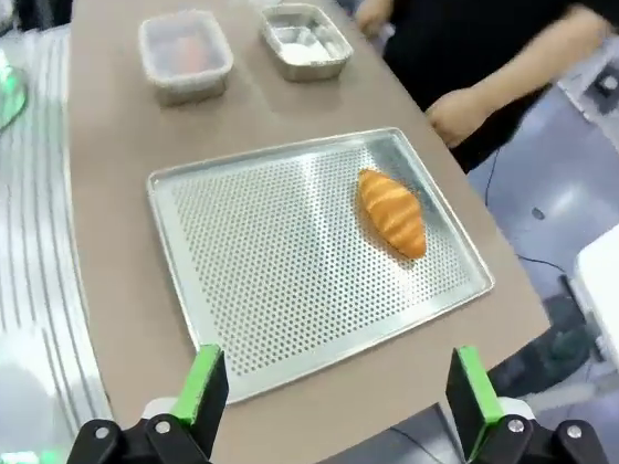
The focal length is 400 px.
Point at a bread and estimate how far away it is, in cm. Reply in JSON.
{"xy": [391, 213], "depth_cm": 51.6}
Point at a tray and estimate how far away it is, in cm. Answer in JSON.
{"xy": [282, 265], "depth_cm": 48.4}
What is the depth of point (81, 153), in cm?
48.0
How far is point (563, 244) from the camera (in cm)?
194.1
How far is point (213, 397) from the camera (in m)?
0.114
